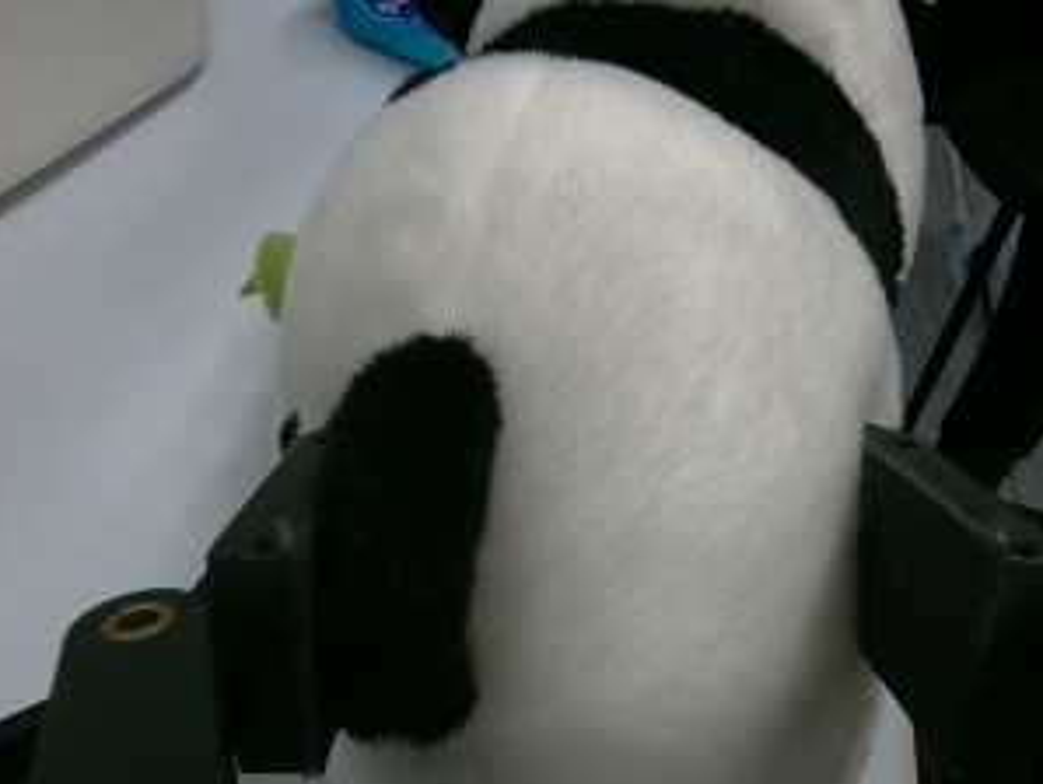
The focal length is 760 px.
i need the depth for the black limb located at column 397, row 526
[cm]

Estimated at 7.5 cm.

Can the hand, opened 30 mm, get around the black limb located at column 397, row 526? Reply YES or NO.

YES

